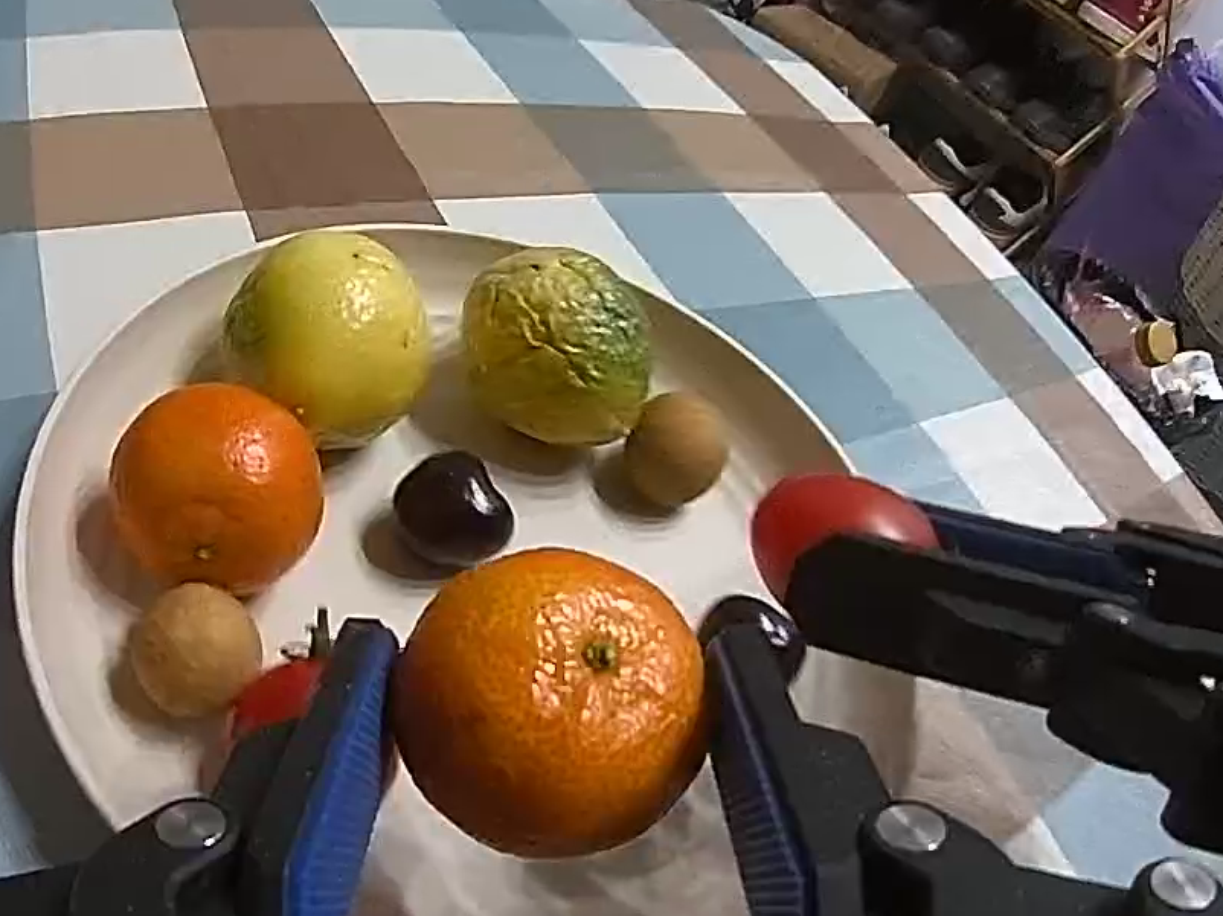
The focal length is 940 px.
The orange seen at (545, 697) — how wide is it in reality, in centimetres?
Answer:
~3.8 cm.
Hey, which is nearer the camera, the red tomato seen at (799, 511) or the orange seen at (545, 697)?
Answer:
The orange.
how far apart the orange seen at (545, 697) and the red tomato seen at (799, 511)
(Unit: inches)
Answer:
~2.5 in.
